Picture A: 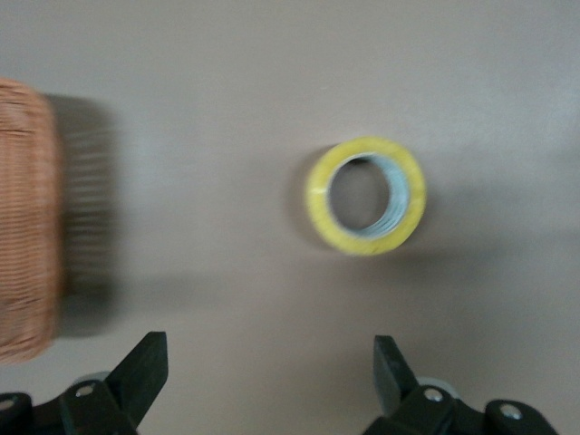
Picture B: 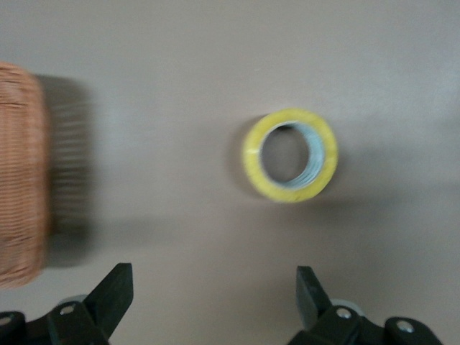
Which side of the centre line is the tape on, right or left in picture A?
right
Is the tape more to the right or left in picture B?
right
